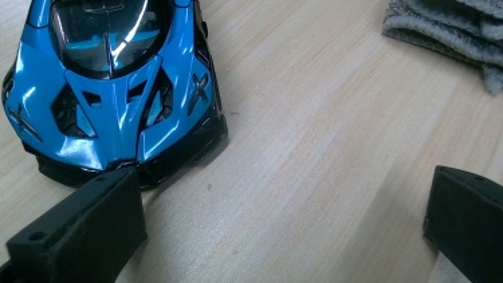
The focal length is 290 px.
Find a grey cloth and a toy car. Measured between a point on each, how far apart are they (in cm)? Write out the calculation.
Grey cloth: at (480, 30), depth ≈ 11.7 cm
Toy car: at (112, 101), depth ≈ 9.4 cm
Offset in the image plane ≈ 14.2 cm
Depth offset = 11.7 - 9.4 = 2.3 cm
Total distance = sqrt(offset in the image plane^2 + depth offset^2) = sqrt(14.2^2 + 2.3^2) = 14.4 cm
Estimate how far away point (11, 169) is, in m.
0.106
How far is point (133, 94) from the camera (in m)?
0.095
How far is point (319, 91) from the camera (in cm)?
12.5
